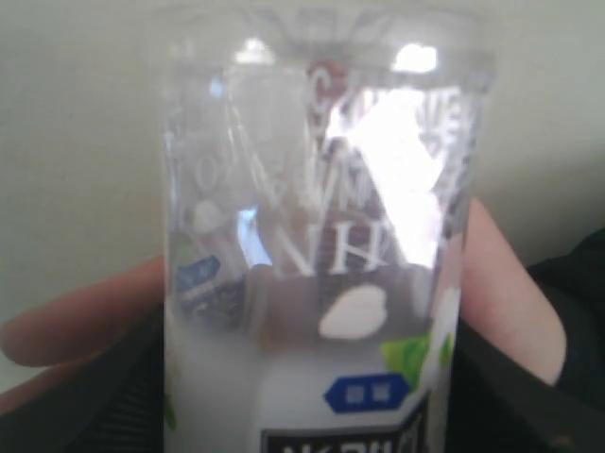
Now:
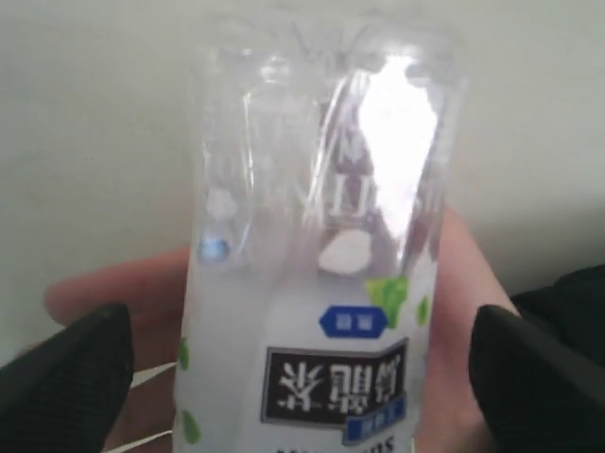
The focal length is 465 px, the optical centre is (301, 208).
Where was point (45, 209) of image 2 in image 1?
[13, 165]
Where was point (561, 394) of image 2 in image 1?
on the gripper
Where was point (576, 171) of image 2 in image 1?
[592, 94]
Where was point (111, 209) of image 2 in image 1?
[84, 163]
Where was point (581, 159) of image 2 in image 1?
[598, 80]
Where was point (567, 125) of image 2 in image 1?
[583, 42]
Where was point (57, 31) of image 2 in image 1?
out of view
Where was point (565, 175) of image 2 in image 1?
[581, 99]
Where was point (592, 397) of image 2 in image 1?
on the gripper
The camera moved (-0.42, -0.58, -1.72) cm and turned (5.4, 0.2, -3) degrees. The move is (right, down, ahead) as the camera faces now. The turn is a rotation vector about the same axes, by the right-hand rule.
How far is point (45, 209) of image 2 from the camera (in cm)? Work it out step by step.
Same point in image 1: (13, 165)
Lens distortion: small
Corrected for the turn = (13, 165) rotated by (-5.4, -0.2, 3) degrees = (14, 194)
Parallax in x = 14 - 45 = -31 px
Pixels from centre = 14 - 301 = -287 px
Depth = (focal length * move right - pixels from centre * move ahead) / parallax = (465 * (-0.42) - (-287) * (-1.72)) / (-31) = (-195.3 - 493.64) / (-31) = -688.94 / (-31) = 22.2 cm
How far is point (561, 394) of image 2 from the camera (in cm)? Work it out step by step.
Same point in image 1: it moves with the camera, so can't triangulate
Estimated depth ~ 8.4 cm
